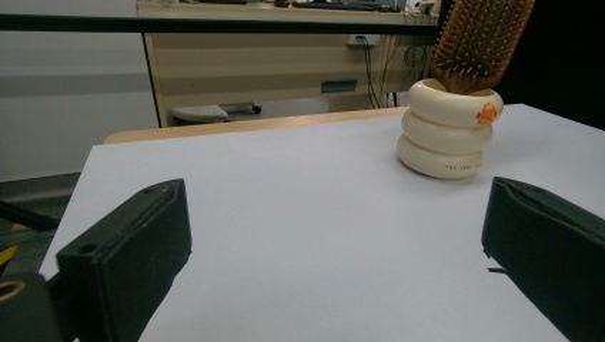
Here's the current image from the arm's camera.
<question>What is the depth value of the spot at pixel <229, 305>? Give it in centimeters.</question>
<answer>The camera is 21 centimeters from the spot at pixel <229, 305>.</answer>
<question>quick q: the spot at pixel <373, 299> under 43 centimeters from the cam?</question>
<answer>yep</answer>
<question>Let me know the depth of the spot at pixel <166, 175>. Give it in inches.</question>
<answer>It's about 13 inches away.</answer>
